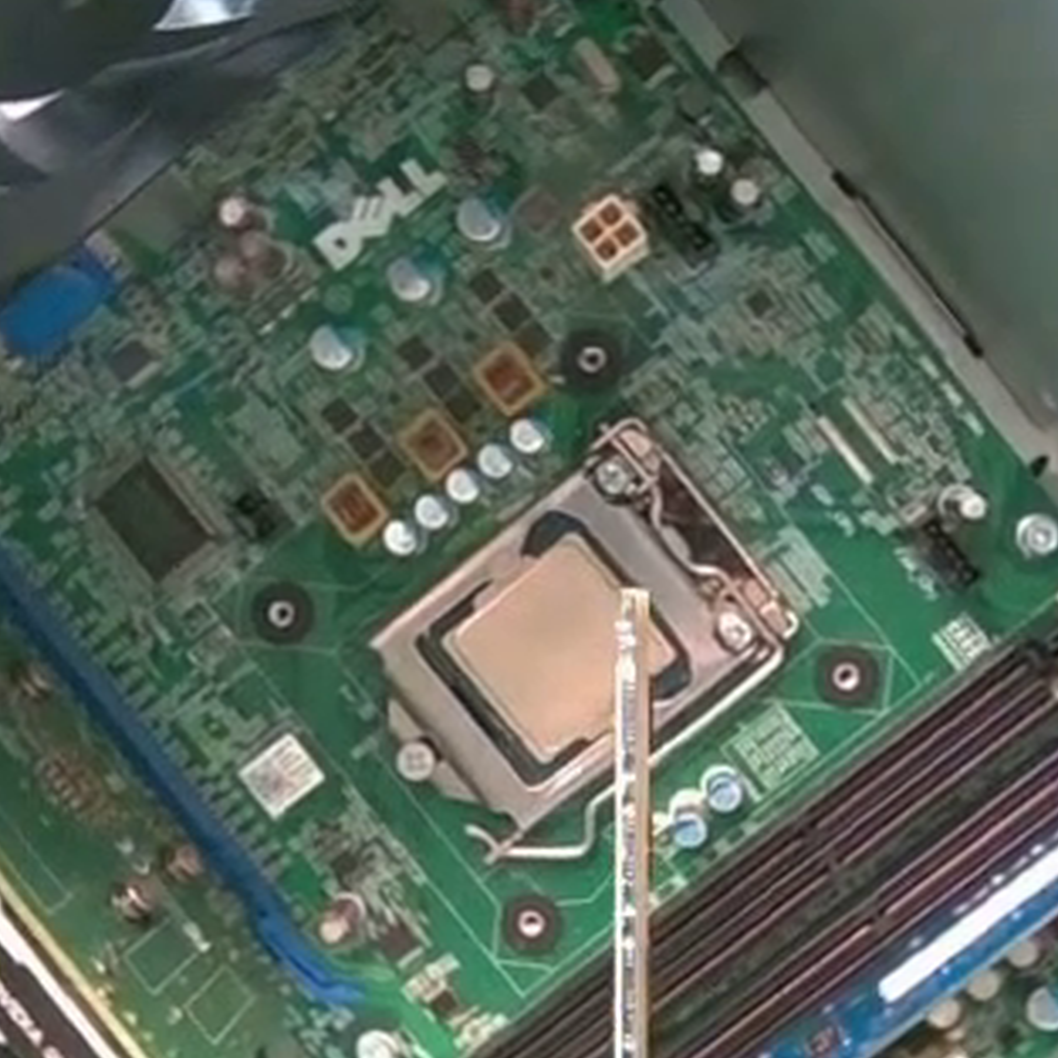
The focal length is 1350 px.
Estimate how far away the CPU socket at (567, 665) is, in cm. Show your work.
Real size ≈ 7.2 cm
Edges: (437, 781), (726, 526)
Size in pixels = √((726 - 437)² + (781 - 526)²) = 385 px
Distance from the camera = focal length × real size / size in pixels = 1350 × 7.2 / 385 = 25.2 cm
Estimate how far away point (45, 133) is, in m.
0.19
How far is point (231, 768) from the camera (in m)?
0.26
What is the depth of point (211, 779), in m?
0.26
